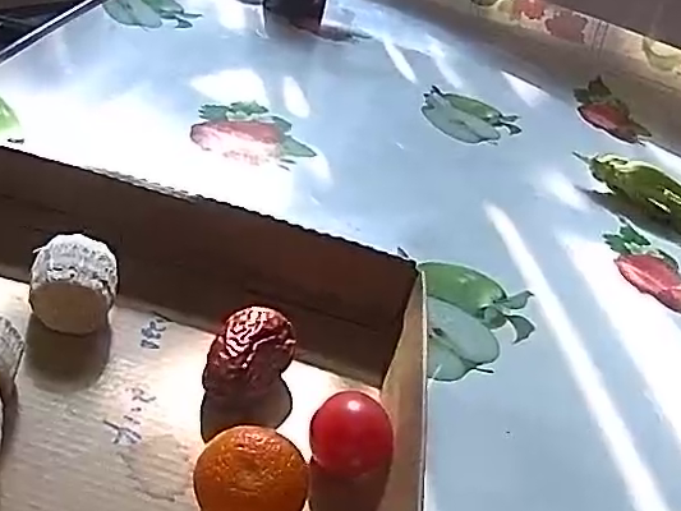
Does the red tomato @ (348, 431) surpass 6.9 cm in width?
no

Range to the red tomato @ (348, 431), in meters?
0.270 m

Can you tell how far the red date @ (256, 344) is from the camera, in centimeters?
29.0 cm

